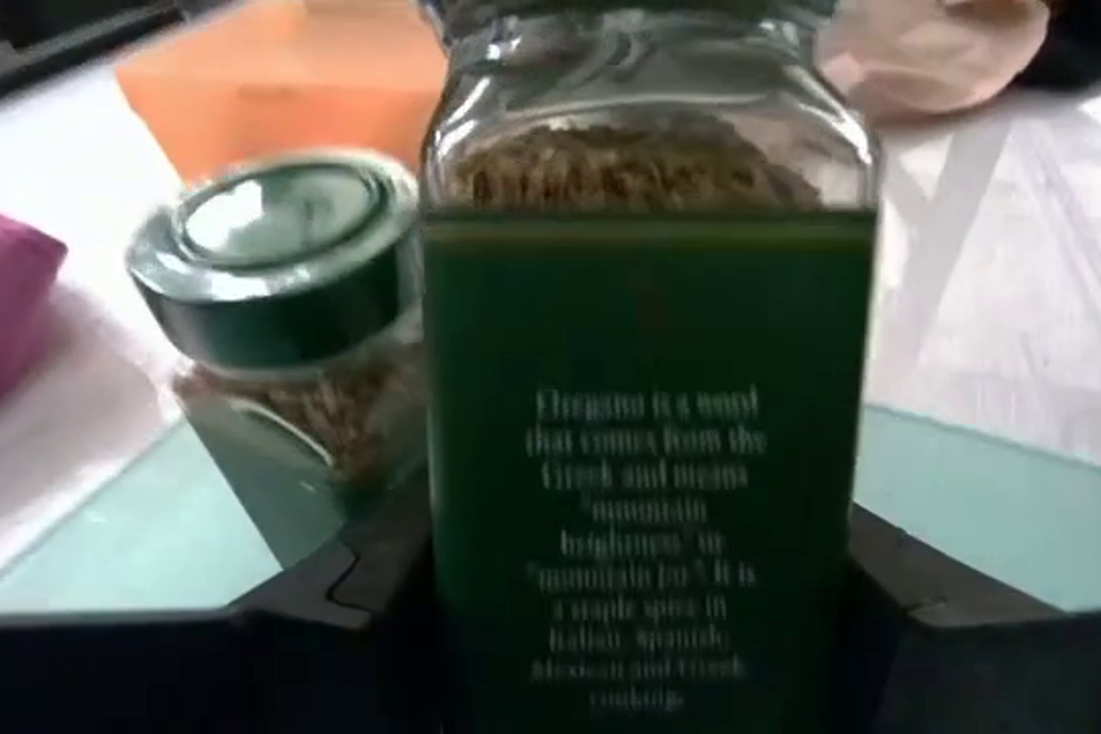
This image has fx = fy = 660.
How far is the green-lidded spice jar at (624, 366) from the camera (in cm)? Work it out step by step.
Actual size ≈ 4.1 cm
Edge pixels: (429, 366), (863, 366)
Size in pixels = 863 − 429 = 434 px
Distance from the camera = focal length × actual size ÷ size in pixels = 660 × 4.1 ÷ 434 = 6.2 cm
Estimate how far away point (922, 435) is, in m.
0.20
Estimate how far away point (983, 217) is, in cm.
28.6
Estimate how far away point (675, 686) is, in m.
0.07
